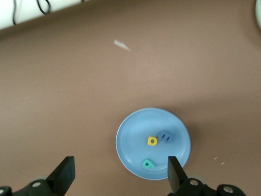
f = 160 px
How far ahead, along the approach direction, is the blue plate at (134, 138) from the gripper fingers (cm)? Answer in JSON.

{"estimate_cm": 27.9}

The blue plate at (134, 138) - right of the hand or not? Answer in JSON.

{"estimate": true}

